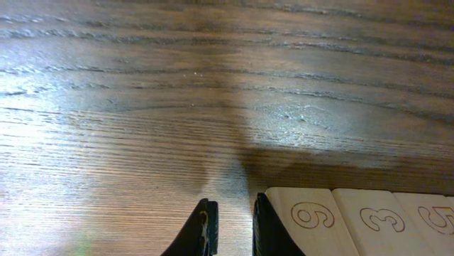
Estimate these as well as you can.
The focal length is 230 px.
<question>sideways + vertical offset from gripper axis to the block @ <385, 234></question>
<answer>right: 0.062m, then down: 0.003m</answer>
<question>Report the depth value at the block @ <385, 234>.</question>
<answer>0.088m</answer>
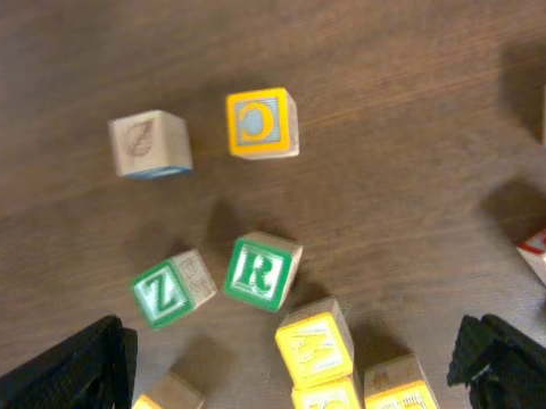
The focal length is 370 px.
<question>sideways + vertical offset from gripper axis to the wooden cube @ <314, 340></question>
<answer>right: 0.018m, then down: 0.064m</answer>
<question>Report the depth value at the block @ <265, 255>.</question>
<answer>0.185m</answer>
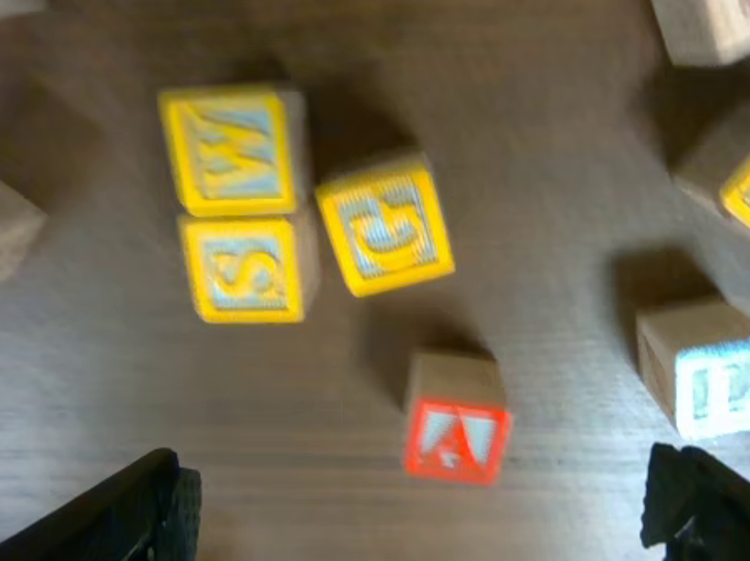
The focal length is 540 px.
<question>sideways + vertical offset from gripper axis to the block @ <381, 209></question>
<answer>left: 0.003m, then up: 0.029m</answer>
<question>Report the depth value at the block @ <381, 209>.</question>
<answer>0.146m</answer>
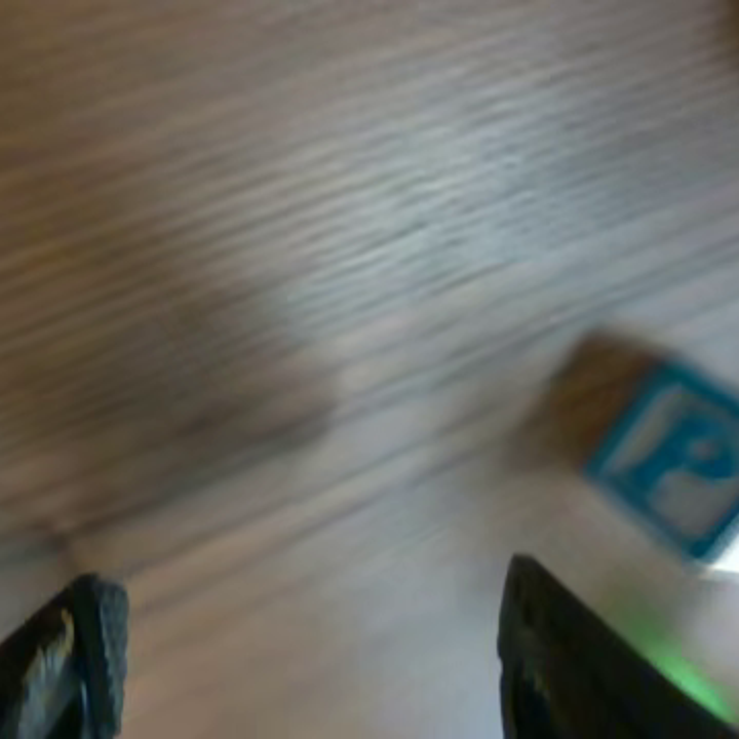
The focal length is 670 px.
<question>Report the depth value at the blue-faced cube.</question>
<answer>0.126m</answer>
